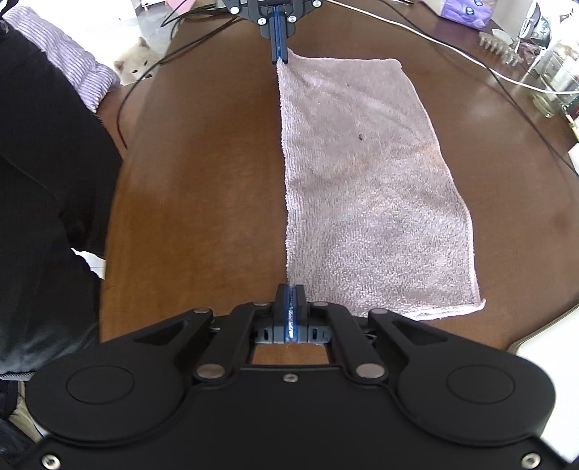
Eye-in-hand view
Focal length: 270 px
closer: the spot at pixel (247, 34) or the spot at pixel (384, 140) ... the spot at pixel (384, 140)
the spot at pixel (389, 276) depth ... 17.1cm
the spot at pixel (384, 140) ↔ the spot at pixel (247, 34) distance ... 24.8cm
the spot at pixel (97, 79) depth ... 57.3cm
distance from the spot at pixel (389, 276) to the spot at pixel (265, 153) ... 14.0cm
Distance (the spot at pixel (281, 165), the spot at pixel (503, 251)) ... 22.1cm
